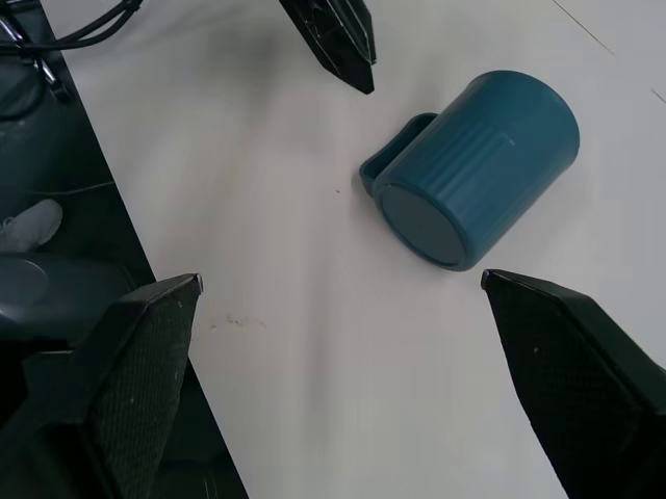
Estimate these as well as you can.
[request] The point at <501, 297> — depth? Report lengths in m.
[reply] 0.094 m
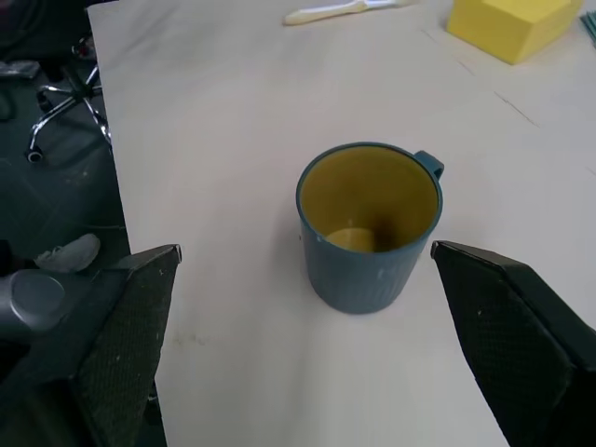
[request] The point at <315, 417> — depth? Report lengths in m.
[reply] 0.217 m
